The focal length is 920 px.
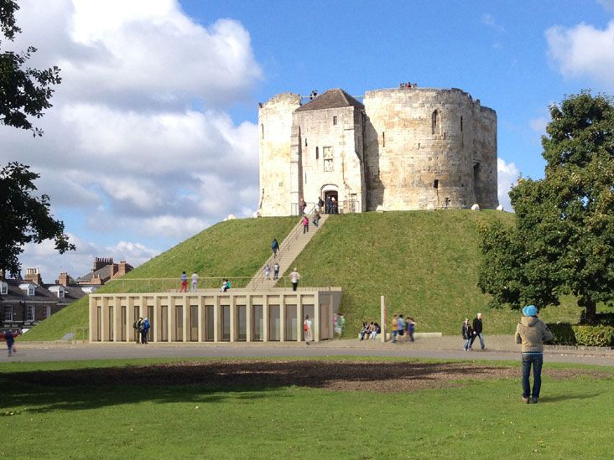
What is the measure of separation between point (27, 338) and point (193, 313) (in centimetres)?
1340

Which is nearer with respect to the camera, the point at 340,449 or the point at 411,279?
the point at 340,449

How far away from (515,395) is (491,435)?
640 centimetres

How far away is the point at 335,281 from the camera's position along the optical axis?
62.9m

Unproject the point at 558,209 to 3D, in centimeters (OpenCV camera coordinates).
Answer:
(1270, -102, 4668)

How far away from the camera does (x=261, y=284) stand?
61.1m

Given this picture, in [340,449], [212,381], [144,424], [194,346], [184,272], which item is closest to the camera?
[340,449]

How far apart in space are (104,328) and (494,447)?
47557 millimetres

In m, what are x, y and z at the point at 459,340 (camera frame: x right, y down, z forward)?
(8.19, 5.96, 49.53)

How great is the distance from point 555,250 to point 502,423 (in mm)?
30607

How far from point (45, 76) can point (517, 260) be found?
29.3 m

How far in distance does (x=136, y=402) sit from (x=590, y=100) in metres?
38.4

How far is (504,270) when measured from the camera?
47234mm

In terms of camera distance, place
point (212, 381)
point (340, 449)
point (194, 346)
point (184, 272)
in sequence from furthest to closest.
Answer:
1. point (184, 272)
2. point (194, 346)
3. point (212, 381)
4. point (340, 449)

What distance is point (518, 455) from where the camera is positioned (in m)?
12.9

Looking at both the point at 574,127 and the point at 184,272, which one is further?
the point at 184,272

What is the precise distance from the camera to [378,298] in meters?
60.4

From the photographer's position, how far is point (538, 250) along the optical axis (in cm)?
4533

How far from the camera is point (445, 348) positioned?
146ft

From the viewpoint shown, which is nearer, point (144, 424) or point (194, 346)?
point (144, 424)

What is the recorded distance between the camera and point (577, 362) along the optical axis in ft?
108

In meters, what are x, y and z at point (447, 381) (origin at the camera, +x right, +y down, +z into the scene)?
(3.74, 4.04, 24.49)

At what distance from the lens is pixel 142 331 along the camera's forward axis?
179 ft
